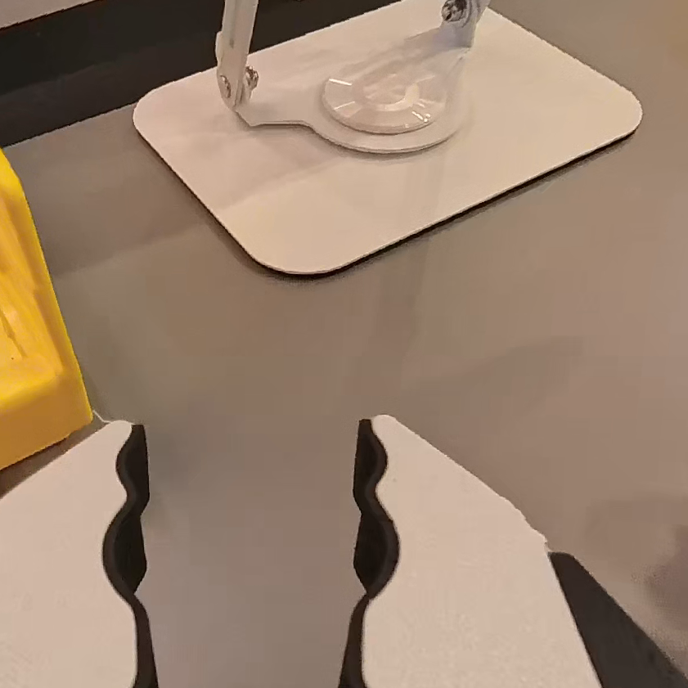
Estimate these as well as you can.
* **sensor-to-point at 640,514 distance:** 9.1 inches
* **the point at 105,8 distance from viewpoint:** 17.7 inches
* **farthest of the point at 340,462 and the point at 48,584:** The point at 340,462
* **the point at 195,122 vs the point at 615,373 nearer:** The point at 615,373
* **sensor-to-point at 267,68 distance:** 15.8 inches
